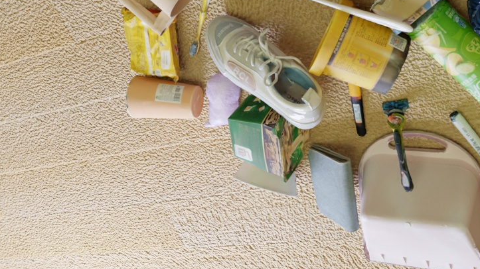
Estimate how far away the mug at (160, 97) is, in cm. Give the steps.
Edges: (126, 96), (204, 98)
Physical size across the view ≈ 13.9 cm
Size in pixels = √((204 - 126)² + (98 - 96)²) = 78 px
Focal length ≈ 610 px
Distance from the camera = focal length · physical size / size in pixels = 610 · 13.9 / 78 = 108.7 cm
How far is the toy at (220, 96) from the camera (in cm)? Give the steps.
Edges: (220, 73), (218, 126)
Physical size across the view ≈ 9.3 cm
Size in pixels = √((220 - 218)² + (126 - 73)²) = 53 px
Distance from the camera = focal length · physical size / size in pixels = 610 · 9.3 / 53 = 107.0 cm
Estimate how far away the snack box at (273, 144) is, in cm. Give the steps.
Edges: (229, 116), (300, 161)
Physical size across the view ≈ 14.0 cm
Size in pixels = √((300 - 229)² + (161 - 116)²) = 84 px
Distance from the camera = focal length · physical size / size in pixels = 610 · 14.0 / 84 = 101.7 cm
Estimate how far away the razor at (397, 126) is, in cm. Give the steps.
Edges: (400, 99), (406, 191)
Physical size across the view ≈ 14.3 cm
Size in pixels = √((406 - 400)² + (191 - 99)²) = 92 px
Distance from the camera = focal length · physical size / size in pixels = 610 · 14.3 / 92 = 94.8 cm
